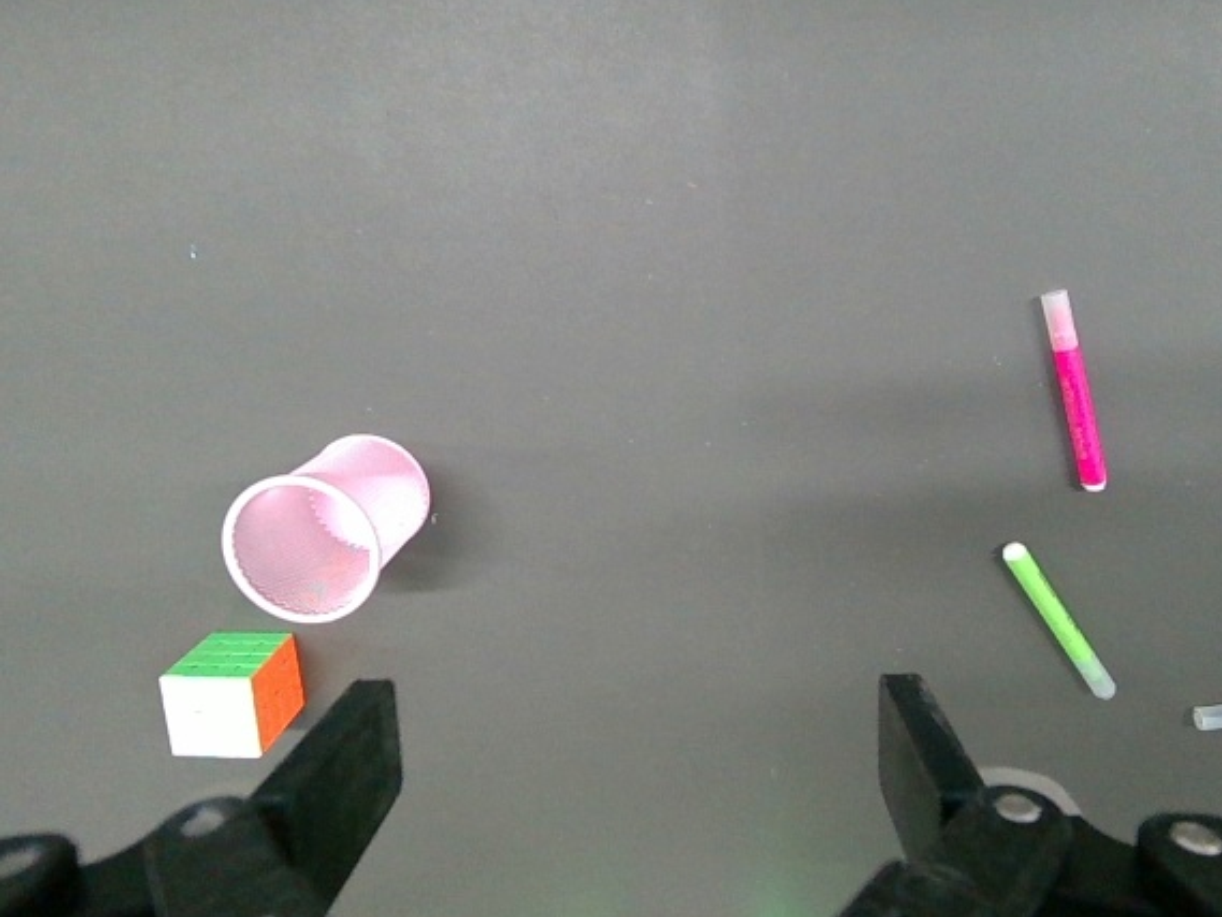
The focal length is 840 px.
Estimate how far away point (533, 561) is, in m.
0.569
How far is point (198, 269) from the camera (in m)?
0.527
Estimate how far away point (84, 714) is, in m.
0.616
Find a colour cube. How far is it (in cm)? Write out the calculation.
Location: (228, 694)
Endpoints: (233, 632), (233, 757)
Span in the image = 757 - 632 = 125 px
True span ≈ 8.4 cm
Distance from the camera = focal length · true span / span in the image = 840 · 8.4 / 125 = 56.4 cm
